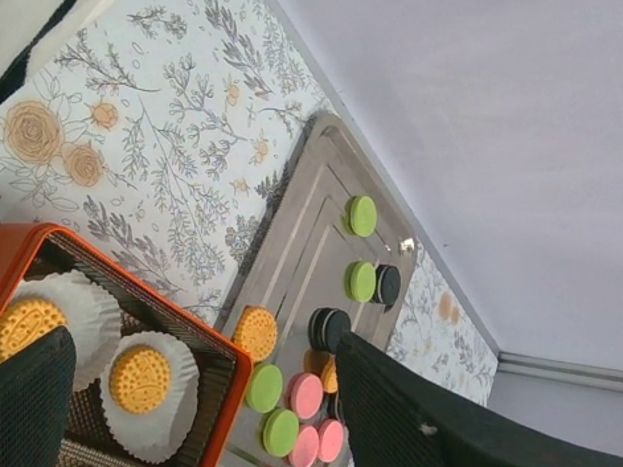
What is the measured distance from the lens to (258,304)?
512mm

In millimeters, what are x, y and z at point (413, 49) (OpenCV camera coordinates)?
(89, -166, 546)

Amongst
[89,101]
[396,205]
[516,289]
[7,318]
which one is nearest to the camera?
[7,318]

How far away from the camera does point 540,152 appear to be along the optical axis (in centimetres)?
61.1

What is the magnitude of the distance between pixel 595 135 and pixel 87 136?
449 millimetres

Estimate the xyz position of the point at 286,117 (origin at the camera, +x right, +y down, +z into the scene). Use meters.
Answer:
(-0.026, -0.108, 0.542)

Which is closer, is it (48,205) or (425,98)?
(48,205)

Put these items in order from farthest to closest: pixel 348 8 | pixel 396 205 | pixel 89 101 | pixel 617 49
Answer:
pixel 396 205
pixel 348 8
pixel 617 49
pixel 89 101

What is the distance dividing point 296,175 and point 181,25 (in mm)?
177

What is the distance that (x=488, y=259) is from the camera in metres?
0.82

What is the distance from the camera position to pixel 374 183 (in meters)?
0.66

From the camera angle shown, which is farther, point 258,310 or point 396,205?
point 396,205

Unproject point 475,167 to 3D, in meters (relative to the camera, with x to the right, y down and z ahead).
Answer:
(0.174, -0.071, 0.663)

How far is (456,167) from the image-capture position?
26.50 inches

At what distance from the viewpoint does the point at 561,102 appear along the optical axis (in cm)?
54.4

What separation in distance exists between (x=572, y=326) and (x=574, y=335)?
2.9cm

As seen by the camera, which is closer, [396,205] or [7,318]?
[7,318]

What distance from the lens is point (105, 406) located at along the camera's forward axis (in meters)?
0.36

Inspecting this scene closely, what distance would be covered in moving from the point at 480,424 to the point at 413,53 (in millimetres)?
503

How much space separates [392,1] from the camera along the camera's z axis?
508 mm

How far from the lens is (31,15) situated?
155mm

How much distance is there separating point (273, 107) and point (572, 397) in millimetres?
766

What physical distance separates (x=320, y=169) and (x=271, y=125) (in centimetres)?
8.3
